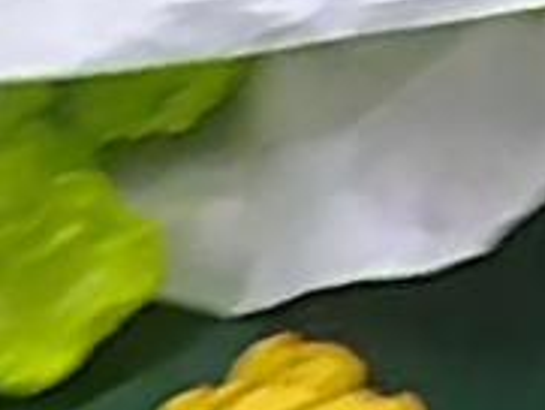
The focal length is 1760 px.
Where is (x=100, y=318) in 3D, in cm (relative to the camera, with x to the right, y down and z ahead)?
(-6.1, 4.0, 62.8)

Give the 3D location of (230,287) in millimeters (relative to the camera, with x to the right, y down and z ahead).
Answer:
(-16, 32, 677)

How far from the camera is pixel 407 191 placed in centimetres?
60.5

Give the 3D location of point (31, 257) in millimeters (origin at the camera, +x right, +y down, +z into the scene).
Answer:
(-87, 19, 645)

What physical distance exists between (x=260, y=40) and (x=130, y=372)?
0.450 feet

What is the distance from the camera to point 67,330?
0.633 meters

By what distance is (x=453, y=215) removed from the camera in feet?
1.960

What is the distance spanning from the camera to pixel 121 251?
2.090 feet

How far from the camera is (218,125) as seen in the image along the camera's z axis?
0.682 m

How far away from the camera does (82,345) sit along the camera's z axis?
0.620 metres

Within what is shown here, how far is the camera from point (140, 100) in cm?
67.1

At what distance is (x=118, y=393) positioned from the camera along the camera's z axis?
615mm

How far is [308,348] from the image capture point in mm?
611
